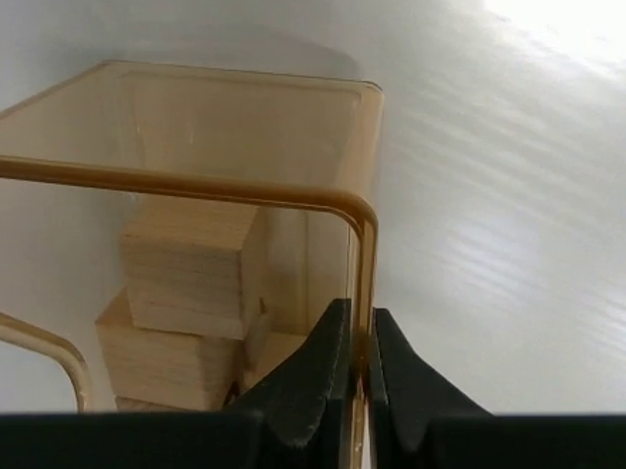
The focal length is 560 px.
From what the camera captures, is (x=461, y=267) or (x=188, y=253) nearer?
(x=188, y=253)

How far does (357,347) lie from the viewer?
0.358 ft

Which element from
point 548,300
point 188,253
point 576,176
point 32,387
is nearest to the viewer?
point 188,253

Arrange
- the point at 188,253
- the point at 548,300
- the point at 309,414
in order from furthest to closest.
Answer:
the point at 548,300, the point at 188,253, the point at 309,414

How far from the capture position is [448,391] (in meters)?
0.085

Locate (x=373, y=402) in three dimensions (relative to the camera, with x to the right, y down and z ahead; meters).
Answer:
(0.009, 0.024, 0.081)

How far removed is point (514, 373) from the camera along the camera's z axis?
196 mm

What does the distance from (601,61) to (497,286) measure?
0.246ft

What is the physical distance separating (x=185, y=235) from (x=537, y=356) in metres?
0.131

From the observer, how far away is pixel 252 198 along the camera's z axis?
107 mm

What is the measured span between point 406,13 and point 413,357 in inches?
3.47

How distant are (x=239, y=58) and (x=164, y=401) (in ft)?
0.312

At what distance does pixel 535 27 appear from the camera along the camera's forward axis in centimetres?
13.8

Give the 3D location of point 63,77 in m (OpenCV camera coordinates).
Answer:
(-0.068, -0.043, 0.159)

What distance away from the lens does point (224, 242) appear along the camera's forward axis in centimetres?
13.0

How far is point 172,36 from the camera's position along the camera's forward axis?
150mm

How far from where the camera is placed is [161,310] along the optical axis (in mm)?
142

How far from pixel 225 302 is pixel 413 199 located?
6.4cm

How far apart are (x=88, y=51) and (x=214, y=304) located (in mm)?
77

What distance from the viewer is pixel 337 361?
0.099 meters

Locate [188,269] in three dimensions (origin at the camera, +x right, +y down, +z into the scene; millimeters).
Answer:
(-29, 8, 133)

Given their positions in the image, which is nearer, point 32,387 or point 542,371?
point 542,371

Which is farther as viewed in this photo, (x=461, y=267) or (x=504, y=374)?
(x=504, y=374)
